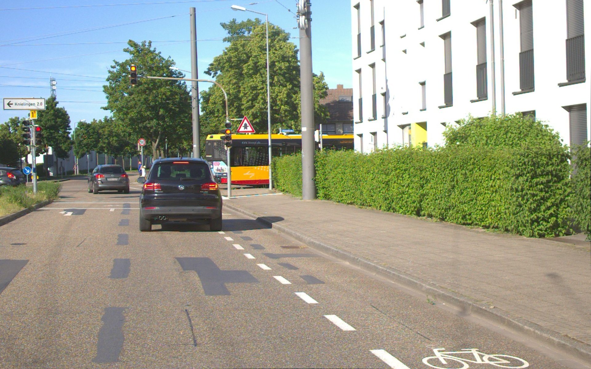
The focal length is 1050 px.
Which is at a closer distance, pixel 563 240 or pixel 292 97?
pixel 563 240

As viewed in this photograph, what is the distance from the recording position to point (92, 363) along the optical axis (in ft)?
26.1

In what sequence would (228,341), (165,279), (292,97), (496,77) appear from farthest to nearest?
1. (292,97)
2. (496,77)
3. (165,279)
4. (228,341)

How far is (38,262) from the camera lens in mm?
15842

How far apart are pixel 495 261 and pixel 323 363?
6741mm

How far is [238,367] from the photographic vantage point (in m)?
7.77

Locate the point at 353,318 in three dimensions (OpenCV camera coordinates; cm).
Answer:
(58, 132, 1018)

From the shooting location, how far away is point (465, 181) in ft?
69.7

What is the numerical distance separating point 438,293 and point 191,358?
4442 mm

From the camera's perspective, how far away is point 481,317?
10.4 meters

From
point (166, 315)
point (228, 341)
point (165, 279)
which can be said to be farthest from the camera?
point (165, 279)

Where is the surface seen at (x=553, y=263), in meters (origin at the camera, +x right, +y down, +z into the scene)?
(3.35, 1.06, 13.55)

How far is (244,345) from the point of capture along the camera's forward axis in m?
8.70

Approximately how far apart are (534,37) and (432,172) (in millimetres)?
6276

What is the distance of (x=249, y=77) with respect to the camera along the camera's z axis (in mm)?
77244

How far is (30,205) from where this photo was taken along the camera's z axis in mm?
32457

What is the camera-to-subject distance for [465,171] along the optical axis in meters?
21.2

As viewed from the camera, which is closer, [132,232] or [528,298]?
[528,298]

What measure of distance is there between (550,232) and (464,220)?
4111 mm

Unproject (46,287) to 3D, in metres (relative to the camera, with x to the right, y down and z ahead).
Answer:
(-2.97, 1.27, 12.64)

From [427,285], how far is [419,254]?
10.7 ft

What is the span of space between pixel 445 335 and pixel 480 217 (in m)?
12.0

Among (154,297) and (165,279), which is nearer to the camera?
(154,297)
